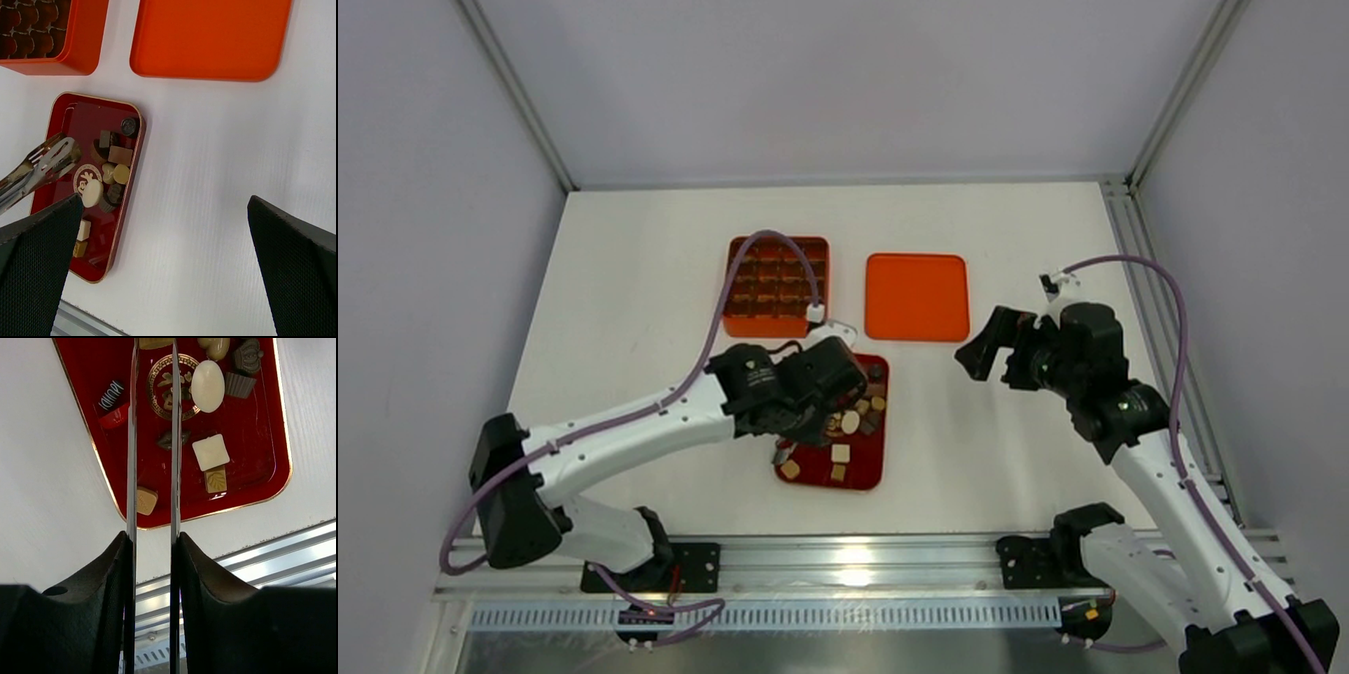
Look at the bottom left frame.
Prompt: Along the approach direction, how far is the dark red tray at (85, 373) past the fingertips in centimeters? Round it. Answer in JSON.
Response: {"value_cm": 16}

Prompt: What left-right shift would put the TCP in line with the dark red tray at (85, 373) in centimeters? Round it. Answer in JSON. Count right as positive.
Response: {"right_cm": -6}

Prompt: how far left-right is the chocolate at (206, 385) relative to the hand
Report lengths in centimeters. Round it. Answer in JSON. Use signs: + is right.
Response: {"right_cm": 4}

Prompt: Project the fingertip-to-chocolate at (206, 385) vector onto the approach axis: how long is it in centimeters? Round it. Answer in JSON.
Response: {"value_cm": 14}

